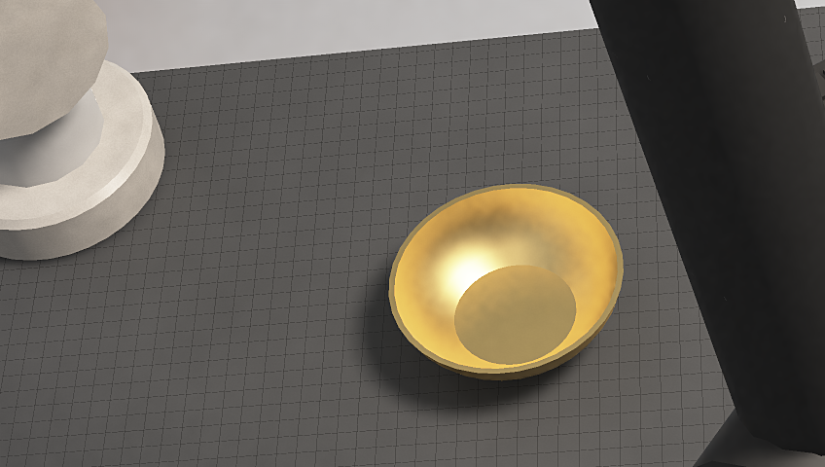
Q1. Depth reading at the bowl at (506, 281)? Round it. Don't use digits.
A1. one hundred thirty-two centimetres

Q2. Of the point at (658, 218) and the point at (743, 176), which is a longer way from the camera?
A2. the point at (658, 218)

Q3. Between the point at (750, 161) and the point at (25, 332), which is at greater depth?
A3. the point at (25, 332)

